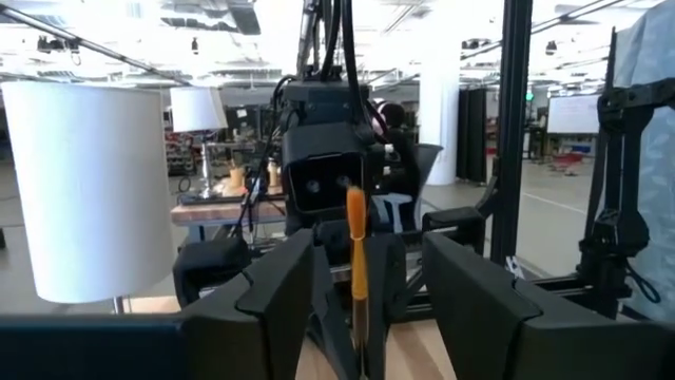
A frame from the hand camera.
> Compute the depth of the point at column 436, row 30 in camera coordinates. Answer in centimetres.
approximately 499.3 centimetres
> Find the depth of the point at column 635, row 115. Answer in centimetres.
approximately 59.2 centimetres
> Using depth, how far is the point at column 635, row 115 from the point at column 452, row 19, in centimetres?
approximately 507.2 centimetres
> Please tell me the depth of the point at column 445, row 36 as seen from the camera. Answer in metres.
approximately 4.982 metres
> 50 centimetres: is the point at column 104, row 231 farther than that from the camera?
no
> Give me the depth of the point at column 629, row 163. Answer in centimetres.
approximately 62.3 centimetres
